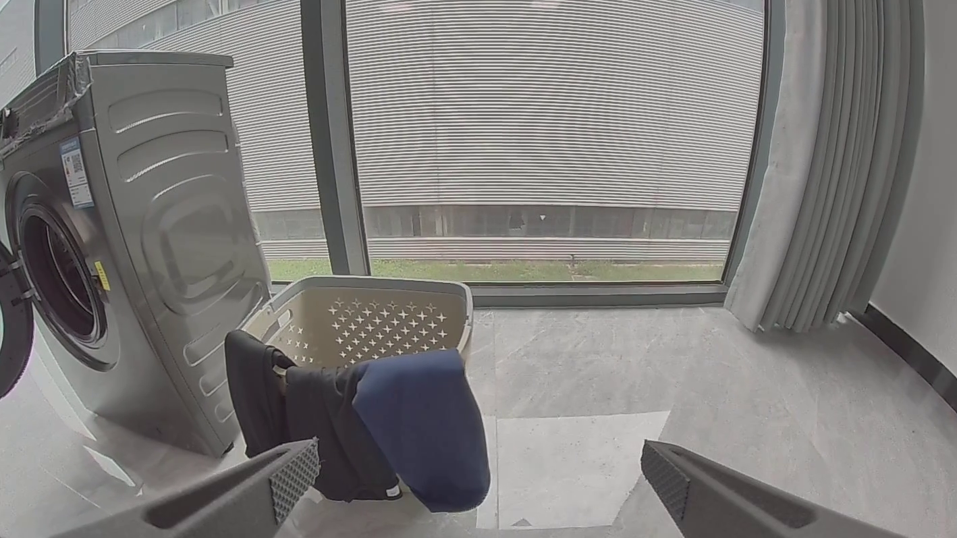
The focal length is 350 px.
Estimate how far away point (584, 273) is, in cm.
129.8
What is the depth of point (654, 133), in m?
1.061
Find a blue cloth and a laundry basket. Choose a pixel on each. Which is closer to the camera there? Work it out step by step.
Blue cloth: pixel (418, 407), depth ≈ 43.6 cm
Laundry basket: pixel (328, 320), depth ≈ 73.7 cm
Compare the depths: 43.6 < 73.7
Closer to the camera: blue cloth
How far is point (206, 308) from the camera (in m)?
0.630
